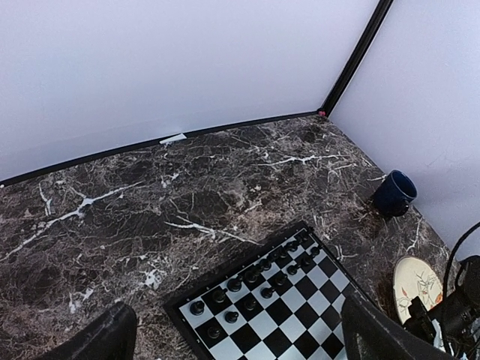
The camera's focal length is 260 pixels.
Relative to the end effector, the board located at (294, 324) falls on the right.
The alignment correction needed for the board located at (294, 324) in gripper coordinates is 8.1cm to the right and 22.3cm down.
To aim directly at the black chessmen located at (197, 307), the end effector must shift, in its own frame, down.
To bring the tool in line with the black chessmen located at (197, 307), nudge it left.
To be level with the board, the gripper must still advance 14.4cm.
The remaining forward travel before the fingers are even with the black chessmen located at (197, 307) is 13.3cm.
